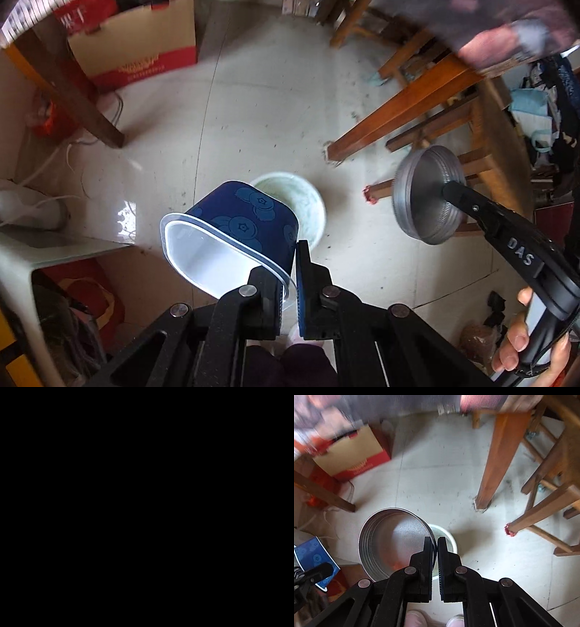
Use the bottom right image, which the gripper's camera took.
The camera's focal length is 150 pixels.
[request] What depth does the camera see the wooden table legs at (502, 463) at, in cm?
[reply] 28.1 centimetres.
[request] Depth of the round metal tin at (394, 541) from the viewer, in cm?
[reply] 13.9 centimetres.
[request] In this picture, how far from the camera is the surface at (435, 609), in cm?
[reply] 52.8 centimetres.
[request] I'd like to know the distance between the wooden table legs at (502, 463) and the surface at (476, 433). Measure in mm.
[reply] 593 millimetres.
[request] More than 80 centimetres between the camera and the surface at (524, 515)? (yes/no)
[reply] No.
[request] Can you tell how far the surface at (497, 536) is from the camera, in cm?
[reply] 58.1 centimetres.
